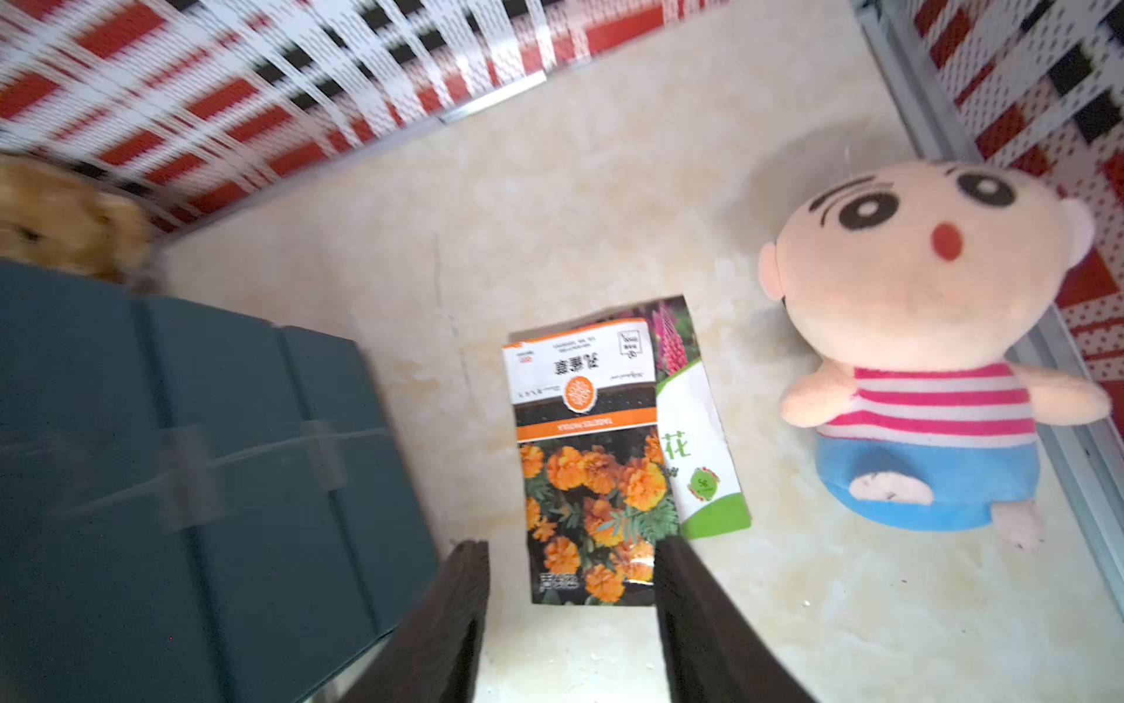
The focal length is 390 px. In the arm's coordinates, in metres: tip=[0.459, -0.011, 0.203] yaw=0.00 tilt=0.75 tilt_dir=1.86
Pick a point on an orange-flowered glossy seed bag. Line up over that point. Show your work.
Orange-flowered glossy seed bag: at (584, 463)
Going straight down, the gripper lands at: (635, 497)
Error right in the picture ≈ -0.035 m
Error up in the picture ≈ 0.019 m
Picture right, in the arm's axes = (cos(yaw), sin(yaw)) = (cos(0.00), sin(0.00)) = (1.000, 0.000)
Picture up, in the arm's axes = (-sin(yaw), cos(yaw)) = (0.000, 1.000)
Move = error right × picture right + error up × picture up = -0.035 × (1.000, 0.000) + 0.019 × (0.000, 1.000) = (-0.035, 0.019) m
Target = tip + move = (0.459, -0.011) + (-0.035, 0.019) = (0.424, 0.008) m
Length of the move = √((-0.035)² + 0.019²) = 0.040 m
Lined up before moving (within 0.02 m)? 0.040 ≥ 0.02, so no
